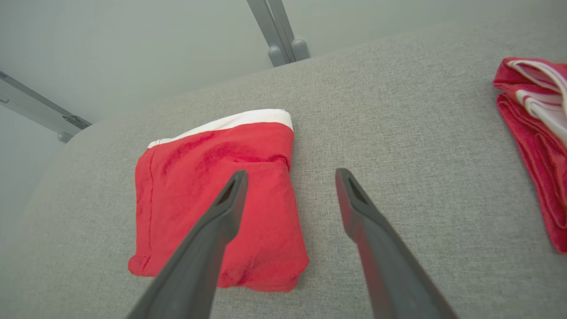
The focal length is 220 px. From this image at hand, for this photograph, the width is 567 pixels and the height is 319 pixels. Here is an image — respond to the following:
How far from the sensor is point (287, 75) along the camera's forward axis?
0.31 meters

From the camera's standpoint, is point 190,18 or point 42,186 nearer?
point 42,186

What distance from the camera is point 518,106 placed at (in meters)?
0.17

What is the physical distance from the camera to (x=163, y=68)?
691mm

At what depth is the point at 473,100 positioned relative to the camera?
0.19 metres

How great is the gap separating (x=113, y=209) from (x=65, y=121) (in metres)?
0.98

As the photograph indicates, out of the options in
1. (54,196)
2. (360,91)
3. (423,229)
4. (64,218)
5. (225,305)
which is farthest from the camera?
(54,196)

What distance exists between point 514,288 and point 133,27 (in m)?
0.83

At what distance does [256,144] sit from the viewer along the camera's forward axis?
204 mm

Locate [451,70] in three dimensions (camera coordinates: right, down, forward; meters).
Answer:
(0.172, -0.090, 0.218)

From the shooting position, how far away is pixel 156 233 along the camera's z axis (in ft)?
0.66

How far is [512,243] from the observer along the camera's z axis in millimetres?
139

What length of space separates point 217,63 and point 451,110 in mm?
630

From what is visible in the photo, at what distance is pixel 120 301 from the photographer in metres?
0.23

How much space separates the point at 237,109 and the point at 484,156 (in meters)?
0.27

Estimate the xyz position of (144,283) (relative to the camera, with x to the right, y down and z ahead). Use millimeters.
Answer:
(-145, 130, 224)

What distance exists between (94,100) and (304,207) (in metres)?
1.07

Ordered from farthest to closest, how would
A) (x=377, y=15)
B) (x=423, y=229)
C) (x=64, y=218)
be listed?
(x=377, y=15)
(x=64, y=218)
(x=423, y=229)

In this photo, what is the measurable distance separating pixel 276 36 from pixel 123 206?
51.4 cm

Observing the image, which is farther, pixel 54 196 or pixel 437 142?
pixel 54 196

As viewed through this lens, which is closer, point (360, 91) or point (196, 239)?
point (196, 239)

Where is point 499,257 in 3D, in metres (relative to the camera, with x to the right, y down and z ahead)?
(0.144, 0.066, 0.139)

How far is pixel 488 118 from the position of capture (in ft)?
0.59
